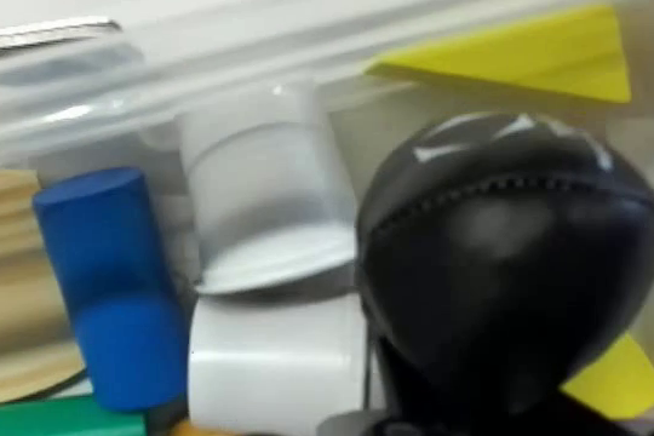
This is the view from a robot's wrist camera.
how wide would u say the small black ball is From the image, the width of the small black ball is estimated at 4.6 centimetres.
